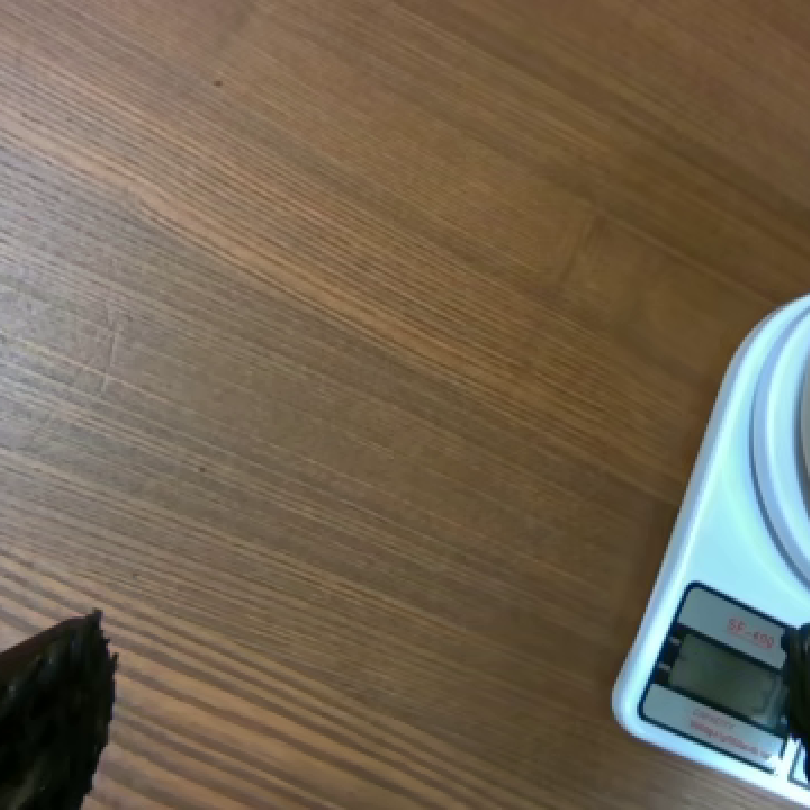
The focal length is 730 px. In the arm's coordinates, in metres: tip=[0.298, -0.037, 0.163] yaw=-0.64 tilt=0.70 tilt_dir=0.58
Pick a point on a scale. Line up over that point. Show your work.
Scale: at (759, 574)
Spot straight below the gripper: (324, 590)
Offset right in the image ≈ 0.167 m
Offset up in the image ≈ 0.007 m
Image right, in the arm's axes = (cos(yaw), sin(yaw)) = (cos(-0.64), sin(-0.64)) = (0.802, -0.597)
Image up, in the arm's axes = (-sin(yaw), cos(yaw)) = (0.597, 0.802)
Move = offset right × image right + offset up × image up = 0.167 × (0.802, -0.597) + 0.007 × (0.597, 0.802) = (0.138, -0.094) m
Target = tip + move = (0.298, -0.037) + (0.138, -0.094) = (0.436, -0.131) m
Length of the move = √(0.138² + (-0.094)²) = 0.167 m
Lined up before moving (within 0.02 m)? 0.167 ≥ 0.02, so no
